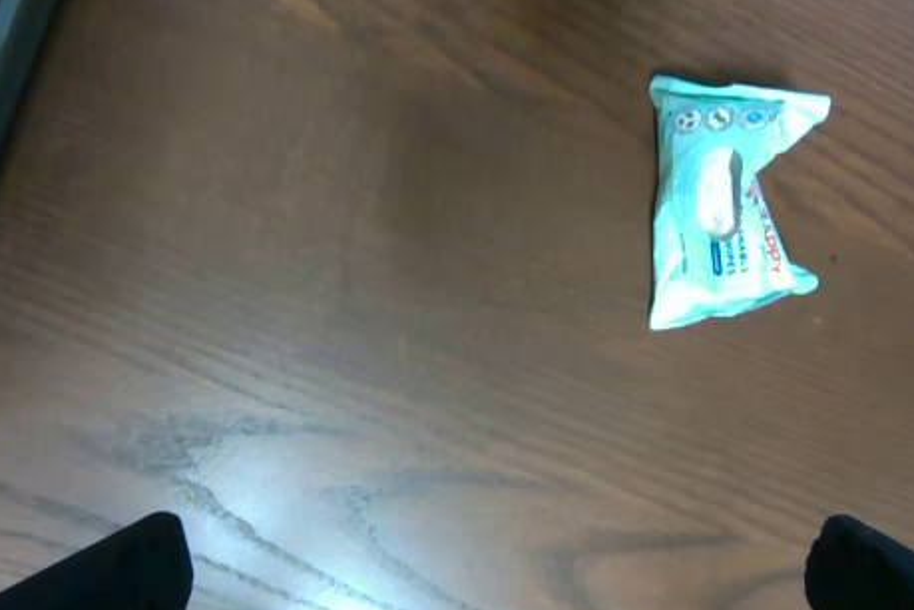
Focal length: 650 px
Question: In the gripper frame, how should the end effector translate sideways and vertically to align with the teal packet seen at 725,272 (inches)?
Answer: Go 4.6 in right and 2.0 in down.

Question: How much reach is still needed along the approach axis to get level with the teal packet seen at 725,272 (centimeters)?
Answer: Looks like 24.2 cm.

